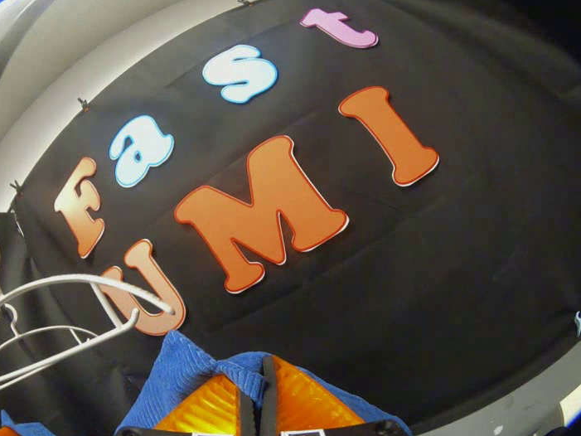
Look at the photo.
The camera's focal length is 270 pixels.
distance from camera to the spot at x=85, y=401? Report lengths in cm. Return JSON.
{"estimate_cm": 50.5}

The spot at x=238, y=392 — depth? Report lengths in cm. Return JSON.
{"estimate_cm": 8.9}

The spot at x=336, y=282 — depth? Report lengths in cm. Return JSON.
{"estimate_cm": 64.3}

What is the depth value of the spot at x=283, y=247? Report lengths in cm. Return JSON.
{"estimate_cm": 65.0}

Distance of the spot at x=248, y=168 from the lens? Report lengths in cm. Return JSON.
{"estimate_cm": 67.9}

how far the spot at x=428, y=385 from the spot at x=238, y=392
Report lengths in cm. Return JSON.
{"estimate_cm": 92.6}

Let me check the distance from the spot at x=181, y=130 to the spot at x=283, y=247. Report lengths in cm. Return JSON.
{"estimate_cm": 49.8}

